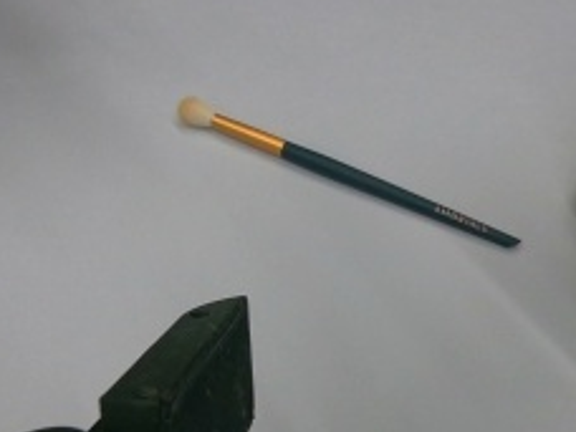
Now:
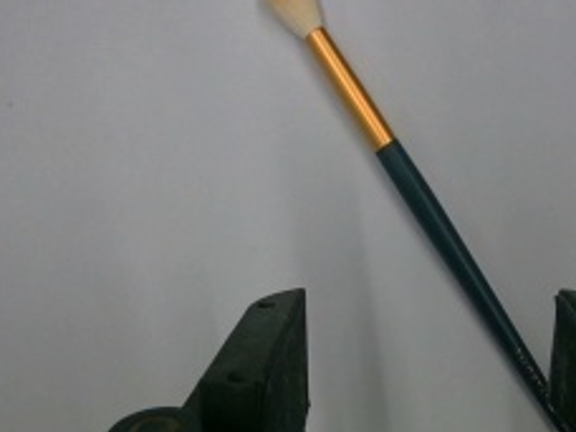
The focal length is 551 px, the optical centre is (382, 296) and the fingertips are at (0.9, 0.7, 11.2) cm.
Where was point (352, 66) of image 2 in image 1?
[243, 128]
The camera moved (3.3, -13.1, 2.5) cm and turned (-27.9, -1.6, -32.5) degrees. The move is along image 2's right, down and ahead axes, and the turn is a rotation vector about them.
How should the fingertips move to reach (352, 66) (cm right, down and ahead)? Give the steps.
Match in image 1: (243, 128)
Lens distortion: small
Without the rotation = (243, 128) rotated by (27.9, 1.6, 32.5) degrees = (458, -307)
Disparity in y = -307 − 66 = -373 px
Pixels from centre = -307 − 296 = -603 px
Depth = (focal length × move down − pixels from centre × move ahead) / disparity = (551 × (-13.1) − (-603) × 2.5) / (-373) = (-7218.1 − (-1507.5)) / (-373) = -5710.6 / (-373) = 15.3 cm
Right of the camera = (x − centre x) × depth / focal length = (352 − 382) × 15.3 / 551 = -0.8 cm
Down from the camera = (y − centre y) × depth / focal length = (66 − 296) × 15.3 / 551 = -6.4 cm
From the fingertips = (right, down, depth) − fingertips = (-0.8, -6.4, 15.3) − (0.9, 0.7, 11.2) = (-1.7, -7.1, 4.1) cm
Between the fingers? no
